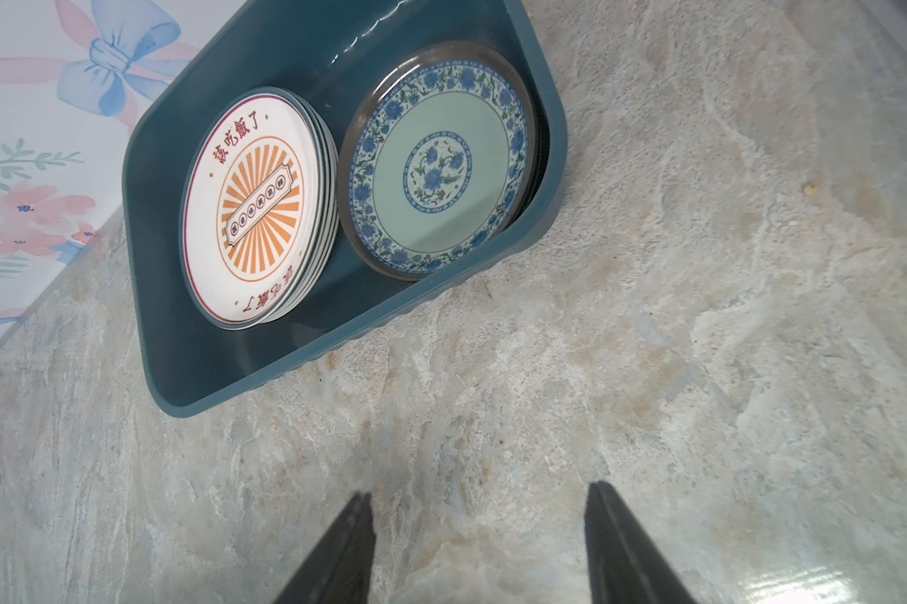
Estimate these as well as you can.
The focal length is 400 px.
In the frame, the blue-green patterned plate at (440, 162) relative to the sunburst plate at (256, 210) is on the right.
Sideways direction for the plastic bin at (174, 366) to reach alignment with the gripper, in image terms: right.
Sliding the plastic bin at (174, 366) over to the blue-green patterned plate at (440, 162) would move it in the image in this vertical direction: up.
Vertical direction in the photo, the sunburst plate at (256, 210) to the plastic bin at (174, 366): down.
